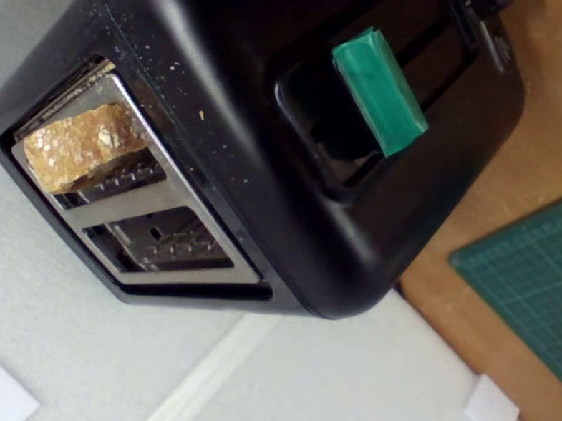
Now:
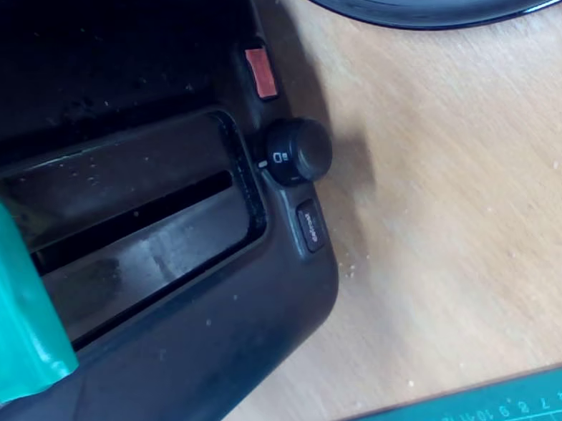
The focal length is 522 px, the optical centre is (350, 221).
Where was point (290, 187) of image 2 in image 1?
[486, 19]
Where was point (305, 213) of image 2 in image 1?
[499, 38]
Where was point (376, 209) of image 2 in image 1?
[548, 27]
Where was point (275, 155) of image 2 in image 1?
out of view
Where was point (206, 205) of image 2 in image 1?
[440, 38]
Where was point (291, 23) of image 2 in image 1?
out of view
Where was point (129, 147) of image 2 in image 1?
[396, 3]
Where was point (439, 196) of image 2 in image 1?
out of view
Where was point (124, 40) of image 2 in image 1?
out of view
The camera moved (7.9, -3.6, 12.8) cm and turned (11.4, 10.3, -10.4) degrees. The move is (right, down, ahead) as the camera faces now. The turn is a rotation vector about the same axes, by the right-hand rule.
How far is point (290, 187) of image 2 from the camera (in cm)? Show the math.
Same point in image 1: (486, 19)
Lens distortion: small
Corrected for the turn = (486, 19) rotated by (-11.4, -10.3, 10.4) degrees = (407, 153)
Parallax in x = 407 - 290 = 117 px
Pixels from centre = 407 - 350 = 57 px
Depth = (focal length * move right - pixels from centre * move ahead) / parallax = (522 * 7.9 - 57 * 12.8) / 117 = (4123.8 - 729.6) / 117 = 3394.2 / 117 = 29.0 cm
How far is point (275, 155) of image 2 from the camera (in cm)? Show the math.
Same point in image 1: out of view, so can't triangulate
Estimated depth ≈ 28.3 cm
